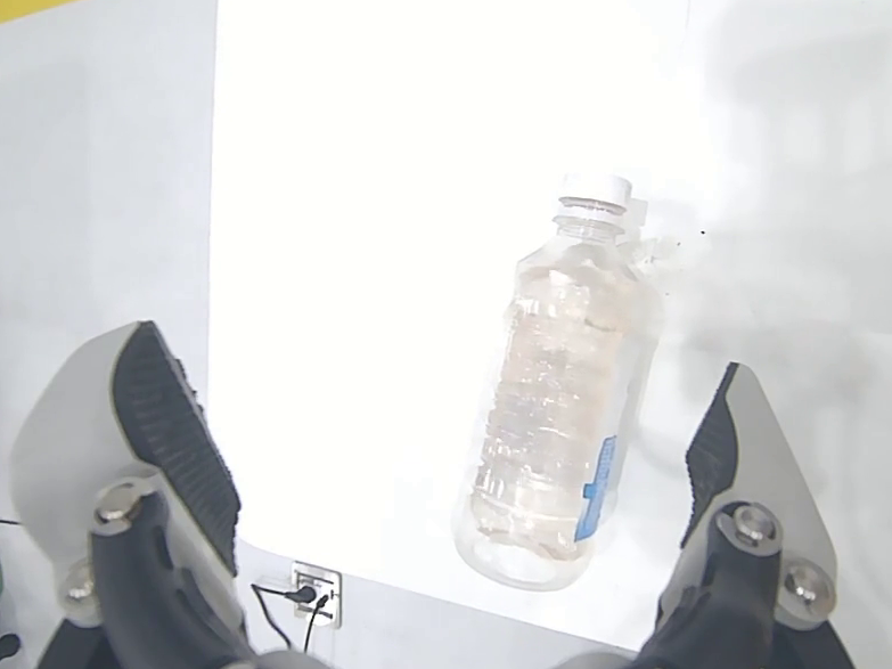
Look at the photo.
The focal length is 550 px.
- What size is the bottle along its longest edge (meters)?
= 0.212
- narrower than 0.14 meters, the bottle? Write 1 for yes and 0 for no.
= 1
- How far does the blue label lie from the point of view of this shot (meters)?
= 0.236
